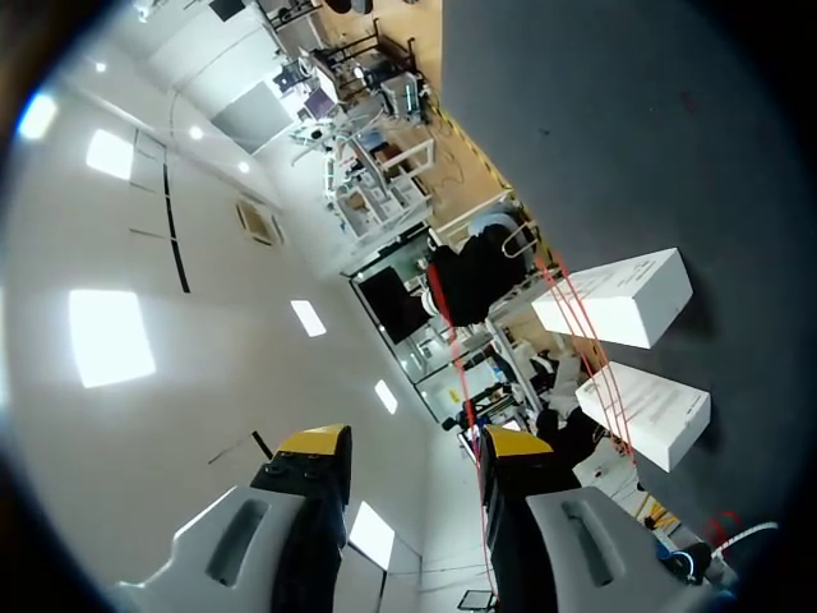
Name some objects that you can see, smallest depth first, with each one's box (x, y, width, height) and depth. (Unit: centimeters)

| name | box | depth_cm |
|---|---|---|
| white cardboard box | [532, 248, 160, 101] | 19.4 |
| red string | [428, 264, 71, 336] | 146.8 |
| computer monitor | [304, 88, 32, 32] | 161.9 |
| white metal frame | [485, 315, 58, 99] | 188.5 |
| white metal frame | [379, 138, 56, 41] | 257.8 |

